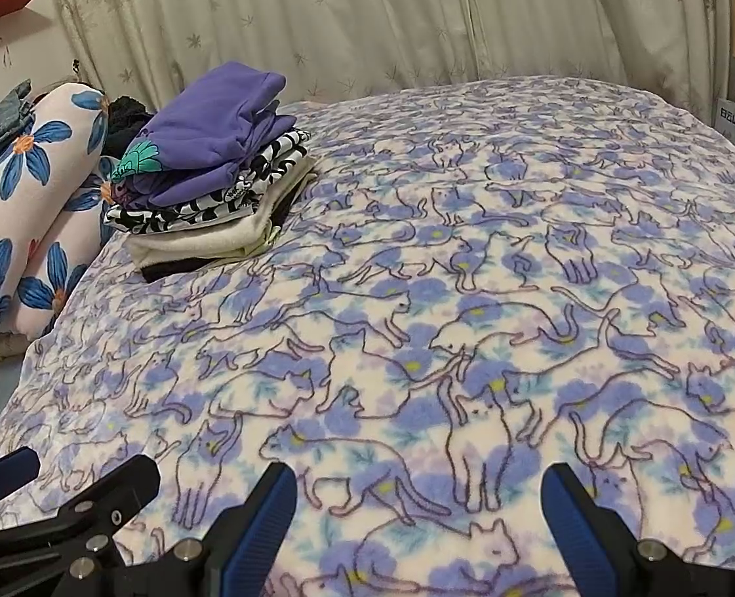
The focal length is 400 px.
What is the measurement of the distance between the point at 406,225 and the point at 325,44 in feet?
3.491

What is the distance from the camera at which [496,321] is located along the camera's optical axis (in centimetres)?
37.5

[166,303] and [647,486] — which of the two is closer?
[647,486]

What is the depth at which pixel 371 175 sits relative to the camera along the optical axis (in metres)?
0.670

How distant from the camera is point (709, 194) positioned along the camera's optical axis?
1.527 feet

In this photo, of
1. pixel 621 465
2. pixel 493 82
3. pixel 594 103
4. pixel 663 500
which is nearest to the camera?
pixel 663 500

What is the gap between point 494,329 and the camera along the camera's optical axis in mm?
368

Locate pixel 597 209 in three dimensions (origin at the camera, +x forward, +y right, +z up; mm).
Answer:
(481, 310, 135)

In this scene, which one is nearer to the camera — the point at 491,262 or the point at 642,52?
the point at 491,262

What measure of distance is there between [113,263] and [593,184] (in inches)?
35.90

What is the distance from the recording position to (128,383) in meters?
0.434

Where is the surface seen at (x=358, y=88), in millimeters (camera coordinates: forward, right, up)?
(1305, -51, 756)

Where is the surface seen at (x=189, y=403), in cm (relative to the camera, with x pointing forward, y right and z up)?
(38.7, -19.2, -10.4)

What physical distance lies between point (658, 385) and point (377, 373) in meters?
0.254

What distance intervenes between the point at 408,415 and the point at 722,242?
1.584ft

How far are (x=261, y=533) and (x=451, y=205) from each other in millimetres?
521

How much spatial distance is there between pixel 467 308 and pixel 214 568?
356mm

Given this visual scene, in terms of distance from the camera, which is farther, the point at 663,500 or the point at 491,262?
the point at 491,262

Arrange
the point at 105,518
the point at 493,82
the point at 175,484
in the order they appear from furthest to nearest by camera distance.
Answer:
the point at 493,82, the point at 175,484, the point at 105,518

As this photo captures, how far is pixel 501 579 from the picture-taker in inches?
7.60

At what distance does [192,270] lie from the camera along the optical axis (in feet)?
2.083

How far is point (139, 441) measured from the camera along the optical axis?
362mm

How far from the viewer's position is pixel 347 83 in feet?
4.258
